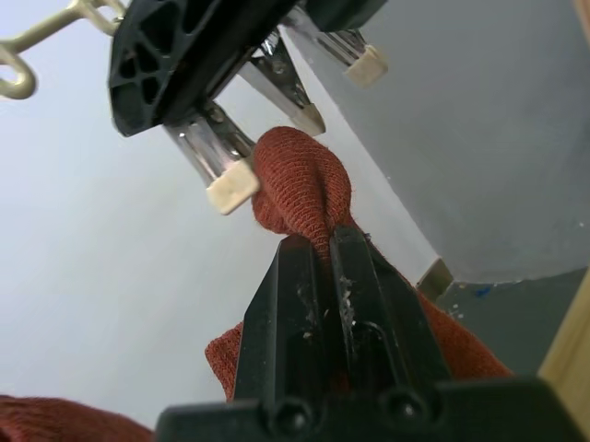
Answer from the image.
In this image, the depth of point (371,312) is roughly 6.7 cm.
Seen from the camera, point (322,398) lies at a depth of 5.6 cm.
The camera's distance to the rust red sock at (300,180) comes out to 10.0 cm.
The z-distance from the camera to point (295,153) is 10.4 cm.
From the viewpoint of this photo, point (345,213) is 10.2 cm away.
